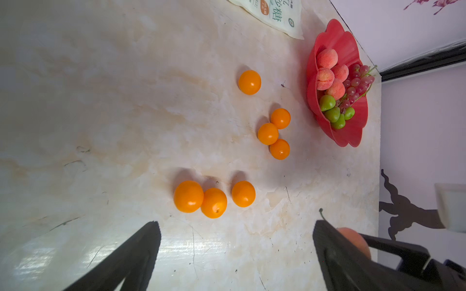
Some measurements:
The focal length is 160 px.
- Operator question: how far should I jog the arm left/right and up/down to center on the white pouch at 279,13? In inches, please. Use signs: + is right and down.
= (3, -6)
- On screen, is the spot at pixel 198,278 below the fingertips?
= yes
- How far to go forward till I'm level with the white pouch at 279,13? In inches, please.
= 12
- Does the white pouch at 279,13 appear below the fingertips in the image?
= no
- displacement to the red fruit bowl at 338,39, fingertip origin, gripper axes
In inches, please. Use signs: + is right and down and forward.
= (9, -4, 14)
